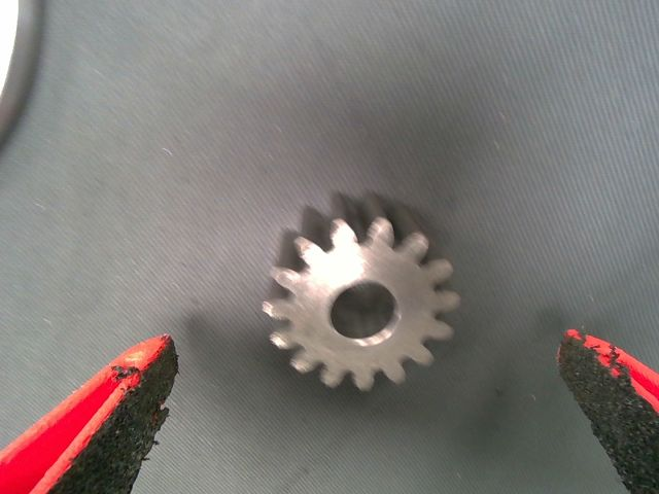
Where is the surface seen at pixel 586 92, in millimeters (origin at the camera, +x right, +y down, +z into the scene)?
(63, -38, 98)

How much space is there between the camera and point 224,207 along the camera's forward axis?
104 millimetres

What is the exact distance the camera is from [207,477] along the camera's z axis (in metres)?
0.139

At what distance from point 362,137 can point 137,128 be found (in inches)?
2.17

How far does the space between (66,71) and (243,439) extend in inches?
4.71

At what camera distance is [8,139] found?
9.5 centimetres

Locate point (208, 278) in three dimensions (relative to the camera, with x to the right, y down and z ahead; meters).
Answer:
(-0.036, 0.010, 0.111)

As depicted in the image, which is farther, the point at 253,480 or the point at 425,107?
the point at 253,480

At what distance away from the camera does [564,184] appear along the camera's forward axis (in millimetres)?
106

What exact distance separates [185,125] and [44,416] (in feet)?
0.349

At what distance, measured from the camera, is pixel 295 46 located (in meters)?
0.091

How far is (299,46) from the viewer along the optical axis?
91 millimetres

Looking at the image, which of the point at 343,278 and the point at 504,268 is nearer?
the point at 343,278

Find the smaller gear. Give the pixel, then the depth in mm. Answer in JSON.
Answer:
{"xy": [360, 310], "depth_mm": 96}

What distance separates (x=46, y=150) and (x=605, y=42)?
13.9 centimetres

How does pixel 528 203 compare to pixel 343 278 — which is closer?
pixel 343 278

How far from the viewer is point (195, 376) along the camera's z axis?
123 mm

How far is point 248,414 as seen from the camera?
0.130 m
